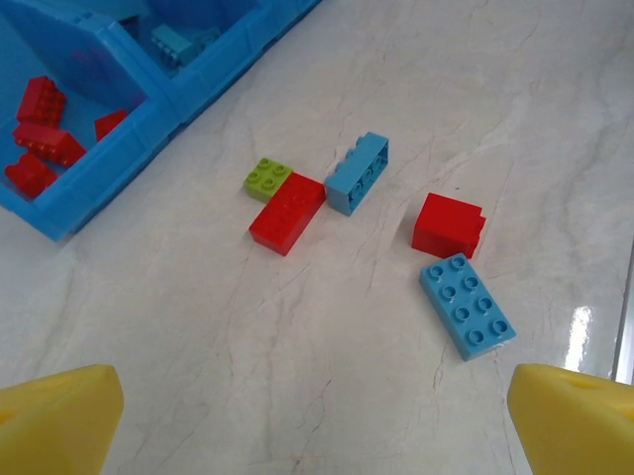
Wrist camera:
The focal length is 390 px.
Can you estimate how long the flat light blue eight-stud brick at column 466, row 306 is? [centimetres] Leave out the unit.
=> 6
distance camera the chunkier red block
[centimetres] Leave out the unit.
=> 27
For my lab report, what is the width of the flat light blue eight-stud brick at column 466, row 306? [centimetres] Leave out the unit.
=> 4
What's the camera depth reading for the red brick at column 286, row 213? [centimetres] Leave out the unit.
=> 30
